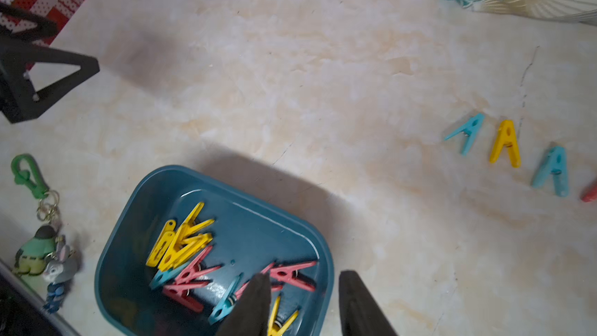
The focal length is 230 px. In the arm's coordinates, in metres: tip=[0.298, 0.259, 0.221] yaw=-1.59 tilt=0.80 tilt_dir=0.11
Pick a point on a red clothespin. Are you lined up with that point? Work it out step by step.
Red clothespin: at (286, 273)
Going straight down, the gripper lands at: (322, 260)
Offset right in the picture ~ -0.043 m
Offset up in the picture ~ -0.015 m
Picture right, in the arm's axes = (cos(yaw), sin(yaw)) = (cos(-1.59), sin(-1.59)) = (-0.019, -1.000)
Picture up, in the arm's axes = (-sin(yaw), cos(yaw)) = (1.000, -0.019)
Move = offset right * picture right + offset up * picture up = -0.043 * (-0.019, -1.000) + (-0.015) * (1.000, -0.019) = (-0.014, 0.043) m
New position = tip + move = (0.298, 0.259) + (-0.014, 0.043) = (0.284, 0.302) m
Length of the move = sqrt((-0.014)**2 + 0.043**2) = 0.045 m
Lined up (within 0.02 m)? 0.045 >= 0.02, so no
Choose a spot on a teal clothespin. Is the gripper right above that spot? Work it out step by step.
Teal clothespin: at (553, 166)
Going straight down, the gripper lands at: (322, 260)
Offset right in the picture ~ 0.276 m
Offset up in the picture ~ 0.102 m
Picture right, in the arm's axes = (cos(yaw), sin(yaw)) = (cos(-1.59), sin(-1.59)) = (-0.019, -1.000)
Picture up, in the arm's axes = (-sin(yaw), cos(yaw)) = (1.000, -0.019)
Move = offset right * picture right + offset up * picture up = 0.276 * (-0.019, -1.000) + 0.102 * (1.000, -0.019) = (0.097, -0.278) m
New position = tip + move = (0.298, 0.259) + (0.097, -0.278) = (0.395, -0.019) m
Length of the move = sqrt(0.097**2 + (-0.278)**2) = 0.294 m
Lined up (within 0.02 m)? 0.294 >= 0.02, so no
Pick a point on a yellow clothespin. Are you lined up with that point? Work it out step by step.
Yellow clothespin: at (507, 140)
Going straight down, the gripper lands at: (322, 260)
Offset right in the picture ~ 0.230 m
Offset up in the picture ~ 0.133 m
Picture right, in the arm's axes = (cos(yaw), sin(yaw)) = (cos(-1.59), sin(-1.59)) = (-0.019, -1.000)
Picture up, in the arm's axes = (-sin(yaw), cos(yaw)) = (1.000, -0.019)
Move = offset right * picture right + offset up * picture up = 0.230 * (-0.019, -1.000) + 0.133 * (1.000, -0.019) = (0.129, -0.233) m
New position = tip + move = (0.298, 0.259) + (0.129, -0.233) = (0.427, 0.026) m
Length of the move = sqrt(0.129**2 + (-0.233)**2) = 0.266 m
Lined up (within 0.02 m)? 0.266 >= 0.02, so no
